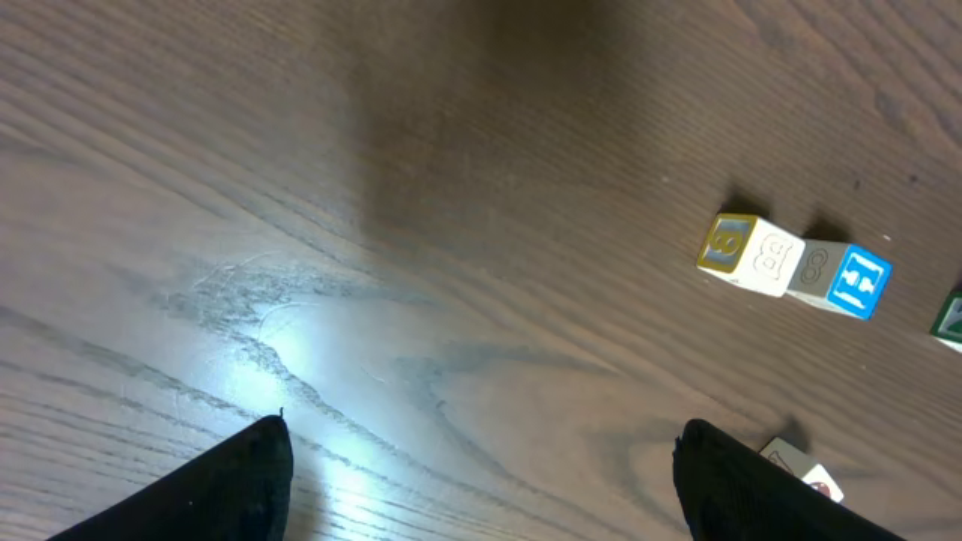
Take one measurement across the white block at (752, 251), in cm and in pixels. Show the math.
Real span ≈ 3.1 cm
Opposite edges: (737, 284), (766, 221)
Span in pixels = √((766 − 737)² + (284 − 221)²) = 69 px
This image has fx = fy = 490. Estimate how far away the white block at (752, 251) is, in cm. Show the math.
Depth = focal length × real span ÷ span in pixels = 490 × 3.1 ÷ 69 = 22.0 cm
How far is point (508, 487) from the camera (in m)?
0.248
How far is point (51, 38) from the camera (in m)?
0.178
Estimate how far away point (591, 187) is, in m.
0.232
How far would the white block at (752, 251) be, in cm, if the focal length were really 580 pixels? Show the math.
Depth = focal length × real span ÷ span in pixels = 580 × 3.1 ÷ 69 = 26.1 cm
